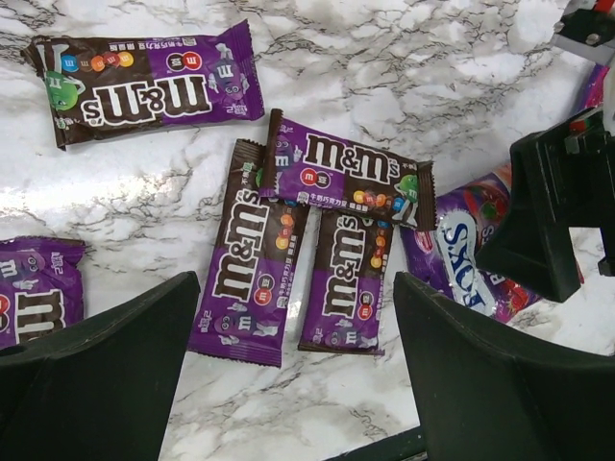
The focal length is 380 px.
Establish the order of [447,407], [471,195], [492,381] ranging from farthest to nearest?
[471,195] → [447,407] → [492,381]

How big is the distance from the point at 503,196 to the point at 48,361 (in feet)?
0.99

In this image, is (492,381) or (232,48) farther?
(232,48)

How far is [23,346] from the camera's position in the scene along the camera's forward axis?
0.267 feet

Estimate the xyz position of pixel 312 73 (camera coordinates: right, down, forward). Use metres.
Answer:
(0.002, -0.116, 0.270)

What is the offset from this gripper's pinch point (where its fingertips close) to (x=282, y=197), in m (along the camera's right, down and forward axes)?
(-0.011, -0.043, 0.096)

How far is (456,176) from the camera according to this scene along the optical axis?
314mm

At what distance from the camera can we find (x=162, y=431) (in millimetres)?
119

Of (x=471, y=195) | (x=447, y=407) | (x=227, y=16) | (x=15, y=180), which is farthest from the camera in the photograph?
(x=471, y=195)

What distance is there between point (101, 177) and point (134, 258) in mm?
53

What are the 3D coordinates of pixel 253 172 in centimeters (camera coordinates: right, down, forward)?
(-3.8, -4.2, 24.9)

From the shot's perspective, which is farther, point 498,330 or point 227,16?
point 227,16

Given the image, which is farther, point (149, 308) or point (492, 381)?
point (149, 308)

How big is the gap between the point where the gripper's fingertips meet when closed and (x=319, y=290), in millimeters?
116

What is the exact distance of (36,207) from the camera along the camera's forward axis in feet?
0.71

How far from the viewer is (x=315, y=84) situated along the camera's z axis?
0.27 m

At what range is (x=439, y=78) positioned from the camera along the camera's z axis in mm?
306

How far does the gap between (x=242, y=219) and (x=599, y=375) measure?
0.21m

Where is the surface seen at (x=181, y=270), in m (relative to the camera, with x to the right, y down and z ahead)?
(-0.084, 0.023, 0.244)

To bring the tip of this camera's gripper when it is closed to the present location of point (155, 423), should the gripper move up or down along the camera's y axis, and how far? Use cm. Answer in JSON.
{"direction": "down", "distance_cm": 3.8}

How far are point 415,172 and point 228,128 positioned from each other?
0.14 m

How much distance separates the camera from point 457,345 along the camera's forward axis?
8.8 centimetres

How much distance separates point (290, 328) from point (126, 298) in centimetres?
11.1

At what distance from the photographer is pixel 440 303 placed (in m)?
0.11

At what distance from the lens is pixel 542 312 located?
350mm

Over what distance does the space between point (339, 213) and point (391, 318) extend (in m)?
0.10

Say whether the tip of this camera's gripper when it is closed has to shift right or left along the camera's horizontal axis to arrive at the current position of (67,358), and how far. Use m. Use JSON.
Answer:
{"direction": "left", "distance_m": 0.041}
